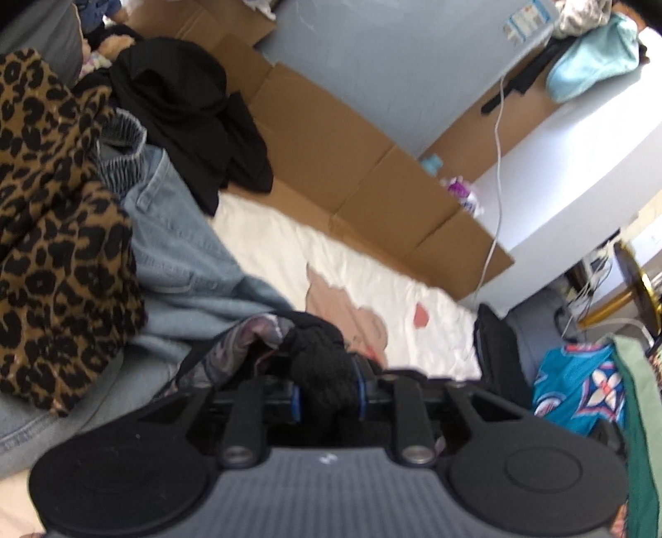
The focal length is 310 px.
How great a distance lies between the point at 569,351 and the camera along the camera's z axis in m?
0.662

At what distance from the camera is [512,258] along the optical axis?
67.7 cm

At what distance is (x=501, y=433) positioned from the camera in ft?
0.199

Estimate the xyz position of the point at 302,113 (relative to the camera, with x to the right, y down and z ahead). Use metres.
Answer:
(-0.051, -0.353, 0.527)

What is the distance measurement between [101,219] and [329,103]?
0.494 m

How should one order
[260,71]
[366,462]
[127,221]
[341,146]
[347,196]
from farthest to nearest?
1. [347,196]
2. [341,146]
3. [260,71]
4. [127,221]
5. [366,462]

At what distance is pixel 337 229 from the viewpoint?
659 millimetres

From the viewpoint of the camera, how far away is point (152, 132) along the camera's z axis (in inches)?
12.26

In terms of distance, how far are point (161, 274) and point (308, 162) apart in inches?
17.45

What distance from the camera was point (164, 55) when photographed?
32.3 cm

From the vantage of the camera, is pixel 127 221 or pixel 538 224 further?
pixel 538 224

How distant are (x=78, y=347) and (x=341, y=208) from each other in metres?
0.595

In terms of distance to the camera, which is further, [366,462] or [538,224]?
[538,224]

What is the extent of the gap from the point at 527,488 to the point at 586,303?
1404 mm

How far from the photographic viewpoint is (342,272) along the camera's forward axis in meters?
0.540

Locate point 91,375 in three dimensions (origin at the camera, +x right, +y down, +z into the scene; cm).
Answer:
(-16.4, 5.8, 15.9)

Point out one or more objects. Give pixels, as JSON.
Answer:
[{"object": "black knit garment", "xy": [323, 360]}]

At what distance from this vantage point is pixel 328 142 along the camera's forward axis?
0.566 meters
